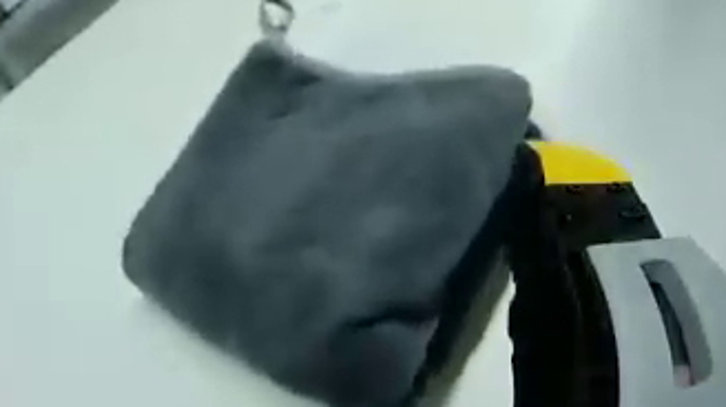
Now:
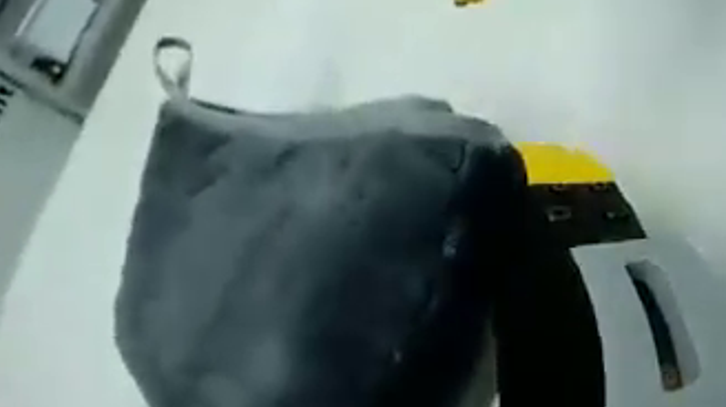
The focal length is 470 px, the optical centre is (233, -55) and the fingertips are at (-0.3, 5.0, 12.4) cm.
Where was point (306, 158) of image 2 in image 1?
[402, 95]
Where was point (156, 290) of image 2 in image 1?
[221, 188]
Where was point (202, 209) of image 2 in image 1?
[283, 129]
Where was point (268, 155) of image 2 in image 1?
[359, 94]
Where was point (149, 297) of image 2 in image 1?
[212, 193]
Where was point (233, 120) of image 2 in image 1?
[324, 65]
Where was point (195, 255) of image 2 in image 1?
[278, 161]
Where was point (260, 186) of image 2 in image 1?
[347, 116]
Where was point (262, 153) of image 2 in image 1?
[352, 92]
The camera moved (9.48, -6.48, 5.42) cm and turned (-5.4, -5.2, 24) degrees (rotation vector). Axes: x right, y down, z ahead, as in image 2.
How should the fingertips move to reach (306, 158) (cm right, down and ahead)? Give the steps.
In image 1: (402, 95)
Lens distortion: significant, but it mostly cancels in the depth
Without the rotation = (402, 95) rotated by (5.4, 5.2, -24) degrees = (486, -38)
Disparity in y = -38 - 158 = -196 px
Pixels from centre = -38 - (-55) = 17 px
Depth = (focal length × move down - pixels from centre × move ahead) / disparity = (470 × (-6.48) - 17 × 5.42) / (-196) = (-3045.6 - 92.14) / (-196) = -3137.74 / (-196) = 16.0 cm
Right of the camera ≈ 2.7 cm
Down from the camera ≈ 7.9 cm
Offset = (right, down, depth) - fingertips = (2.7, 7.9, 16.0) - (-0.3, 5.0, 12.4) = (3.0, 2.9, 3.6) cm
Would the fingertips close on that exact spot? no
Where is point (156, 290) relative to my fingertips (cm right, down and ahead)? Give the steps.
In image 1: (221, 188)
Lens distortion: too large to triangulate
Depth by eye ≈ 16.9 cm
Right of the camera ≈ -3.5 cm
Down from the camera ≈ 15.8 cm
Offset = (right, down, depth) - fingertips = (-3.5, 15.8, 16.9) - (-0.3, 5.0, 12.4) = (-3.2, 10.8, 4.5) cm
Would the fingertips close on that exact spot? no
